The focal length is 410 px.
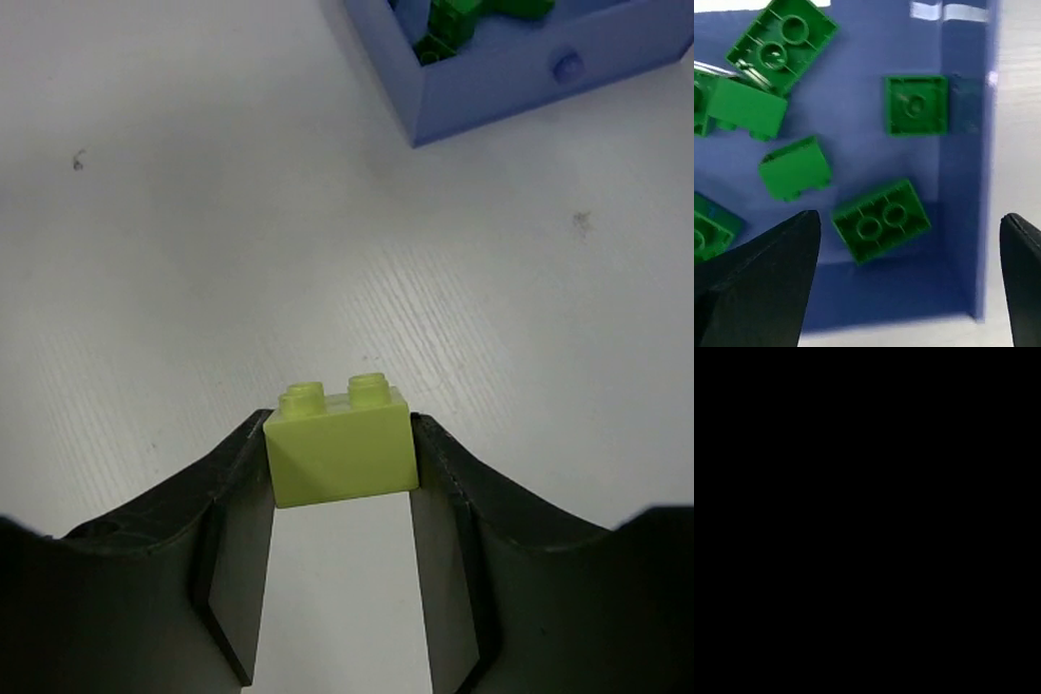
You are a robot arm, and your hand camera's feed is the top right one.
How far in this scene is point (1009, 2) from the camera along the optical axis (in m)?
0.229

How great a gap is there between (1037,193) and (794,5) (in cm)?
18.2

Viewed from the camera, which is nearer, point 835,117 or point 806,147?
point 806,147

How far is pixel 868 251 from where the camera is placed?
0.232 meters

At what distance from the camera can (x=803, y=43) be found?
20.3 centimetres

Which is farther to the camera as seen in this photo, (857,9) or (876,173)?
(876,173)

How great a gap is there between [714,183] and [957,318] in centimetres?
14.7

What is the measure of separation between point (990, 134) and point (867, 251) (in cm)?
10.0

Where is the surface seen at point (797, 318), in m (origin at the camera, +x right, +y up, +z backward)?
(-0.021, -0.044, -0.129)

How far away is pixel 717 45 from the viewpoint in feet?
0.718

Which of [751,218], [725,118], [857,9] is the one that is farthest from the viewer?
[751,218]

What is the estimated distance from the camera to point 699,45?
0.218 m

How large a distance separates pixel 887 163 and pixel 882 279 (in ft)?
0.216

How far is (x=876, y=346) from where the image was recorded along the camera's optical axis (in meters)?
0.274

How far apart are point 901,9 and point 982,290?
0.499 feet

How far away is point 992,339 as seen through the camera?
11.11 inches

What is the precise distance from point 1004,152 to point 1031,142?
0.061ft

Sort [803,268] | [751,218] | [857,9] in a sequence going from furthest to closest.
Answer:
[751,218], [857,9], [803,268]

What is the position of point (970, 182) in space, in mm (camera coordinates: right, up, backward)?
(49, -4, -192)

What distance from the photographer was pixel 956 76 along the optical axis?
0.205 metres

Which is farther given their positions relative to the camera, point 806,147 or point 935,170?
point 935,170

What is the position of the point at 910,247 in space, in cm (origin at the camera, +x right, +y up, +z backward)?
(2.7, -4.6, -25.6)

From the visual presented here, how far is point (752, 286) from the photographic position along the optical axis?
0.318 ft
